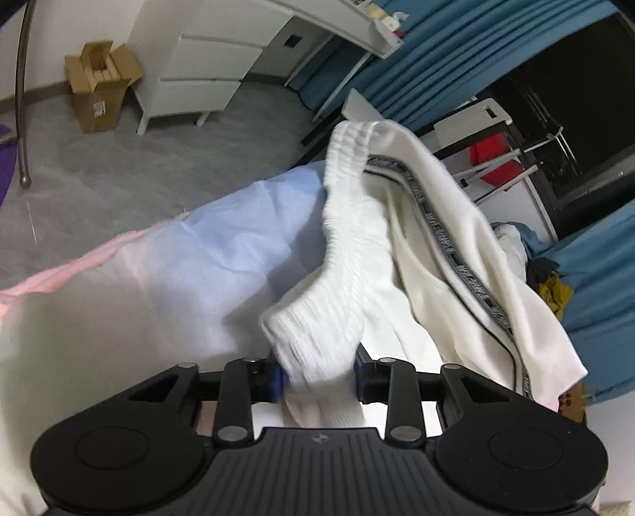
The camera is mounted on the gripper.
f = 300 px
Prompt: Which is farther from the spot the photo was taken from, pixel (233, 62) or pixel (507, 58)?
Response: pixel (507, 58)

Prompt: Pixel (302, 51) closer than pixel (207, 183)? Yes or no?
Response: no

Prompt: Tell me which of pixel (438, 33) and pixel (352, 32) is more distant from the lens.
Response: pixel (438, 33)

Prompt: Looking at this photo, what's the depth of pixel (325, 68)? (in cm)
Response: 166.9 cm

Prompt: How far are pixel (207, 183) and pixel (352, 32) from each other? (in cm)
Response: 102.6 cm

